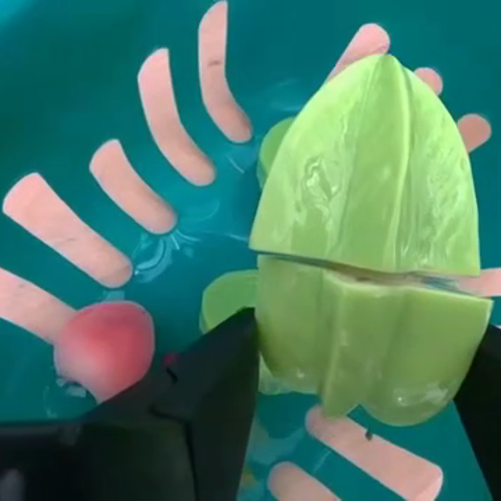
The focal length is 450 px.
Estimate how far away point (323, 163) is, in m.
0.090
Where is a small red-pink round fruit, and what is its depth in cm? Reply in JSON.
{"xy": [106, 347], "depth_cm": 14.0}
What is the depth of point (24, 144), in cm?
10.5
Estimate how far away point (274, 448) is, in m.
0.175
